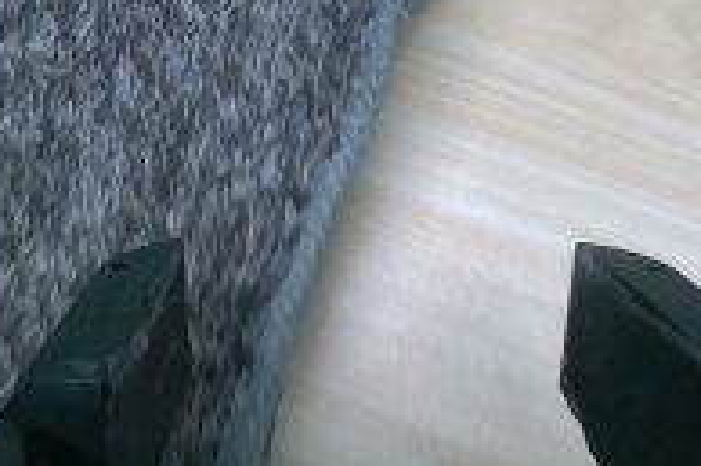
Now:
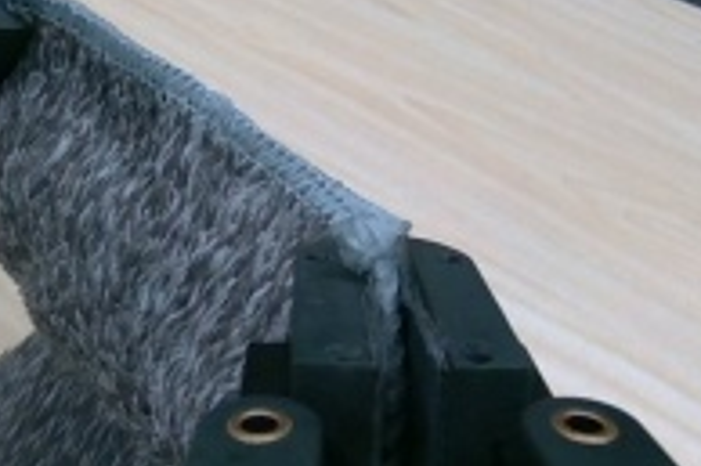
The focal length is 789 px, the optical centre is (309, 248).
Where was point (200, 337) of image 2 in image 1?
moved
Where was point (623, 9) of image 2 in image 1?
out of view
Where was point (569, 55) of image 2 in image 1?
out of view
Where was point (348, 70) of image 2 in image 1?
out of view
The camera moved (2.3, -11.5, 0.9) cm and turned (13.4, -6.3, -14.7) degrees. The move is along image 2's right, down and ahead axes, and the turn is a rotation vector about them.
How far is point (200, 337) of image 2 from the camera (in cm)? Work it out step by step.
In image 1: it moved, so can't triangulate
Depth by eye ≈ 9.7 cm
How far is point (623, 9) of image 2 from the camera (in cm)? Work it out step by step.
In image 1: out of view, so can't triangulate
Depth by eye ≈ 39.3 cm
